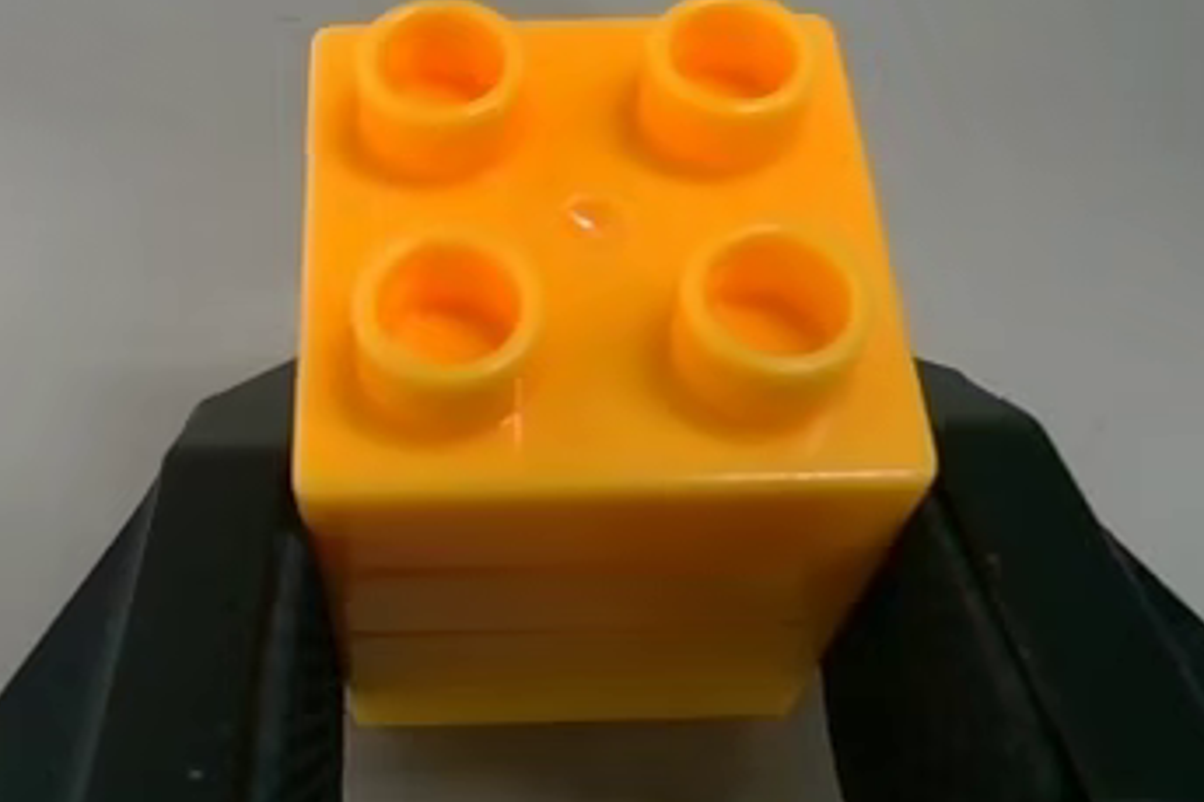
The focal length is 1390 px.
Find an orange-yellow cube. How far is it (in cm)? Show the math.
Location: (607, 341)
Opposite edges: (305, 287), (900, 315)
Size in the image = √((900 − 305)² + (315 − 287)²) = 596 px
True size ≈ 3.3 cm
Distance from the camera = focal length × true size ÷ size in the image = 1390 × 3.3 ÷ 596 = 7.7 cm
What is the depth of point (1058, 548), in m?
0.067
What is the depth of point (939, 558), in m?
0.068
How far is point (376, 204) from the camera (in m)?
0.080
